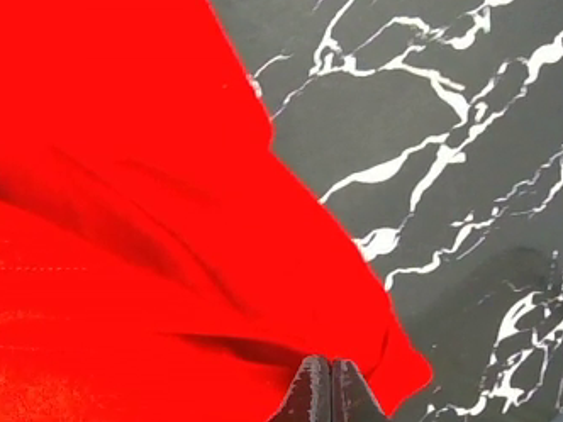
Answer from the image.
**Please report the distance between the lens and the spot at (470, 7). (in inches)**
10.2 inches.

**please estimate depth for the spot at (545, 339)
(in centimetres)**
30.8 centimetres.

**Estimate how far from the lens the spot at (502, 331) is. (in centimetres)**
29.6 centimetres.

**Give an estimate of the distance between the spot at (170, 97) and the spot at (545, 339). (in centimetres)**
21.0 centimetres.

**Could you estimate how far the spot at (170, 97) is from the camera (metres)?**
0.217 metres.

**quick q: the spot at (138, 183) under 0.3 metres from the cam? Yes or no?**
Yes.

